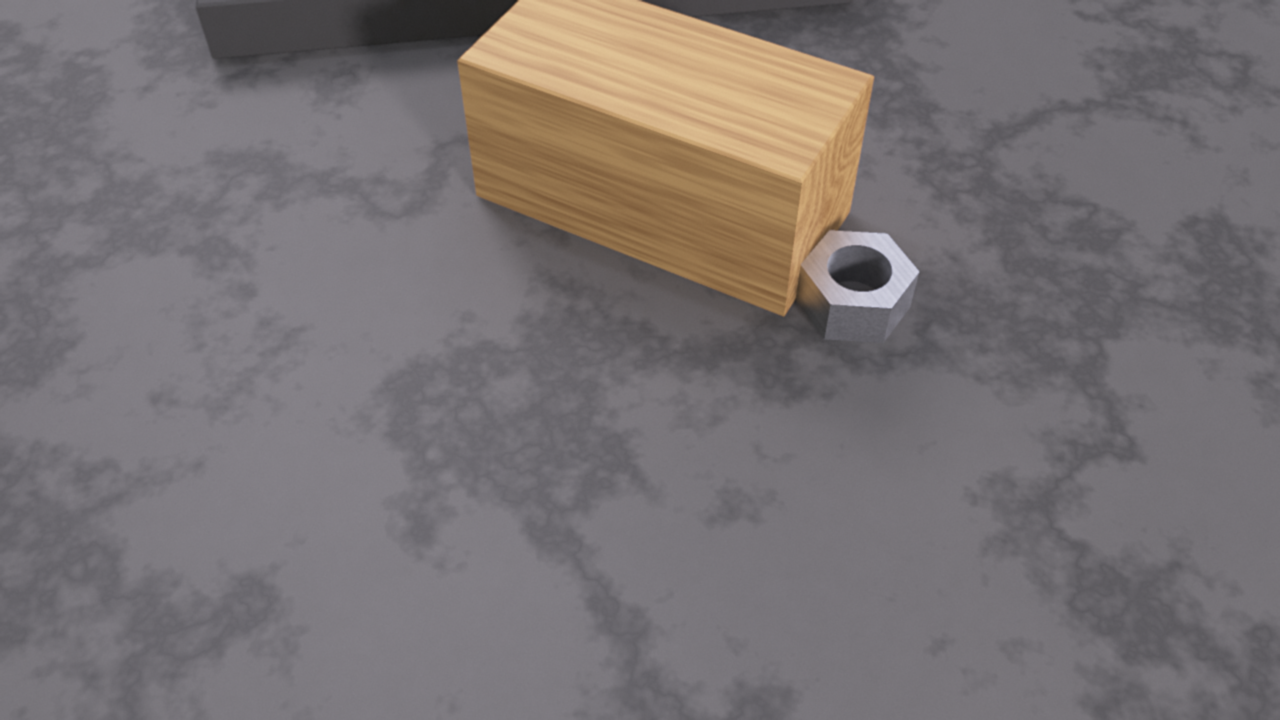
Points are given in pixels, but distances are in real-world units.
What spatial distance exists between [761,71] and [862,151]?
0.06 metres

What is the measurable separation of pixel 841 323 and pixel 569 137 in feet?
0.27

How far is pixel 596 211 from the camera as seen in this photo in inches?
12.76

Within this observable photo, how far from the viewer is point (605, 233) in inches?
12.94

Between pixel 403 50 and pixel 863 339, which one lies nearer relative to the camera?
pixel 863 339

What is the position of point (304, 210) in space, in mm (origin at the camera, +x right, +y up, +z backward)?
(-93, 42, -343)

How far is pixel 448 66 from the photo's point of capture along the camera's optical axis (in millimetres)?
383

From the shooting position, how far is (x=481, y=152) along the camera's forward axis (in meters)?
0.33

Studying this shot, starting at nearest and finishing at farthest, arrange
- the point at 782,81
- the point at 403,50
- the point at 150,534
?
the point at 150,534
the point at 782,81
the point at 403,50

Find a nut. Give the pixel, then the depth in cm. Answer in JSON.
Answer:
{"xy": [865, 268], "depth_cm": 32.0}

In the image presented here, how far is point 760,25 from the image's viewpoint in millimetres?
396

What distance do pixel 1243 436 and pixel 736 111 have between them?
0.471 feet

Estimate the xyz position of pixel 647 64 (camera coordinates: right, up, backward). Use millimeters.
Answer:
(2, 74, -308)

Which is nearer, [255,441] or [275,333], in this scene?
[255,441]

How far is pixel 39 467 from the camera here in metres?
0.29

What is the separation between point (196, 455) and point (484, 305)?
80 mm

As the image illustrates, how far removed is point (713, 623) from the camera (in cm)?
26.2

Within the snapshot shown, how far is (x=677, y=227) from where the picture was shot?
31.3 centimetres
